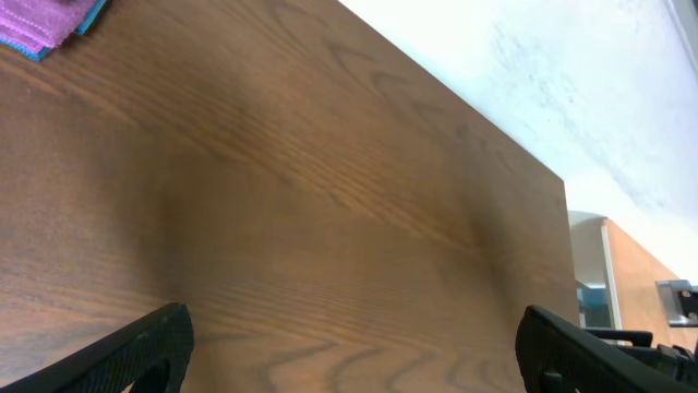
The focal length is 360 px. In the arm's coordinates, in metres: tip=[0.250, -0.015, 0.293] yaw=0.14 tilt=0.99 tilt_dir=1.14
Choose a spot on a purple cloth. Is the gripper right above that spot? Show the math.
Purple cloth: pixel (37, 21)
Spot straight below the gripper: (134, 313)
Error right in the image ~ -0.117 m
Error up in the image ~ 0.224 m
Image right, in the arm's axes = (cos(yaw), sin(yaw)) = (cos(0.14), sin(0.14)) = (0.990, 0.140)
Image up, in the arm's axes = (-sin(yaw), cos(yaw)) = (-0.140, 0.990)
Move = error right * image right + error up * image up = -0.117 * (0.990, 0.140) + 0.224 * (-0.140, 0.990) = (-0.147, 0.205) m
Goal = tip + move = (0.250, -0.015) + (-0.147, 0.205) = (0.103, 0.190) m
Distance to move = sqrt((-0.147)**2 + 0.205**2) = 0.252 m
Lined up (within 0.02 m)? 0.252 >= 0.02, so no
